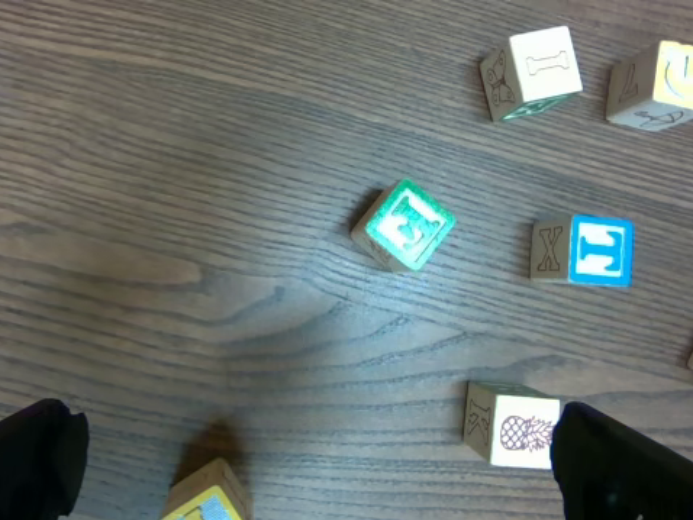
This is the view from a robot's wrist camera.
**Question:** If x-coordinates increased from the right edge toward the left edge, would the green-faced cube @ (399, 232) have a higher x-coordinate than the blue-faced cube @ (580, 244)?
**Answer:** yes

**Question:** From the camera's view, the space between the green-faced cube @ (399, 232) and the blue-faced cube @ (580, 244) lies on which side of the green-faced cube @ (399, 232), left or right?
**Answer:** right

